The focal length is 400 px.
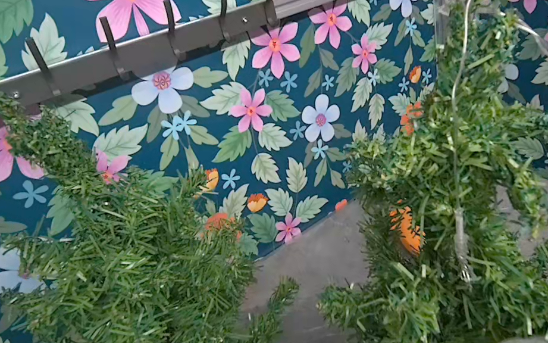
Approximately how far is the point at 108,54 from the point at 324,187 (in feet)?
1.472

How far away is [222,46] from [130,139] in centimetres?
18.4

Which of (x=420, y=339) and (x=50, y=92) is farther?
(x=50, y=92)

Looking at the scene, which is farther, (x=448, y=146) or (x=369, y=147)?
(x=369, y=147)

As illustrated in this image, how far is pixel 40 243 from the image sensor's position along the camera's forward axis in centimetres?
33.8

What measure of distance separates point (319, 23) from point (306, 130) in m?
0.183

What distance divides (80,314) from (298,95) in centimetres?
50.3

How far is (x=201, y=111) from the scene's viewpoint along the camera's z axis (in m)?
0.652

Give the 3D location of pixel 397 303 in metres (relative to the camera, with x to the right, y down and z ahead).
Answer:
(0.066, 0.066, 0.205)

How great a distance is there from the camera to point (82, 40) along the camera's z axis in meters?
0.551

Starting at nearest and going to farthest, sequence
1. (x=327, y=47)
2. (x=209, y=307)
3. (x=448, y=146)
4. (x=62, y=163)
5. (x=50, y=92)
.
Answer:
(x=448, y=146) < (x=62, y=163) < (x=209, y=307) < (x=50, y=92) < (x=327, y=47)

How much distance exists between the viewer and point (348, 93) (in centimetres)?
77.4

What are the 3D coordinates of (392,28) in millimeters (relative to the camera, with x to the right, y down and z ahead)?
(243, -273, 775)

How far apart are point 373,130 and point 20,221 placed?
1.994 ft

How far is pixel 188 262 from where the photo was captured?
1.153ft

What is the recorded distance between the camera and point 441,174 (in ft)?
0.674

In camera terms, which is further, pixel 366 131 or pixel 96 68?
pixel 366 131

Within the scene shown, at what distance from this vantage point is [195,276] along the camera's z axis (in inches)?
13.95

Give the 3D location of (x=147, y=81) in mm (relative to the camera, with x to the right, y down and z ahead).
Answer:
(-171, -120, 603)

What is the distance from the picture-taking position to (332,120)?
30.57 inches

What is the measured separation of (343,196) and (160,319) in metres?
0.580

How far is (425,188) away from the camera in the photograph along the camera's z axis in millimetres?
208

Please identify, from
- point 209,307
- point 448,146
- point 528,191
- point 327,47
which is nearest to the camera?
point 528,191
